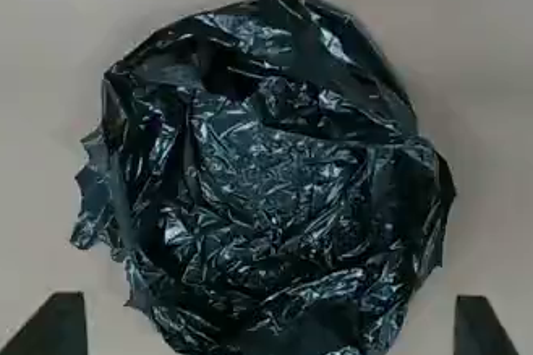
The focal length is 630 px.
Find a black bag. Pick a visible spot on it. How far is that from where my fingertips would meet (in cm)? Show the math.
Where the fingertips would meet: pixel (274, 305), depth ~ 15.6 cm
Black bag: pixel (266, 193), depth ~ 61.3 cm
Forward = object depth - fingertip depth = 61.3 - 15.6 = 45.7 cm
Right of the fingertips ~ -3.2 cm
Down from the fingertips ~ 3.9 cm
Straight-line distance = sqrt(forward**2 + right**2 + down**2) = sqrt(45.7**2 + (-3.2)**2 + 3.9**2) = 46.0 cm
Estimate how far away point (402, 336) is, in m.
0.67
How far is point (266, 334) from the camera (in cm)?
60.8
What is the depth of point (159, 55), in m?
0.50
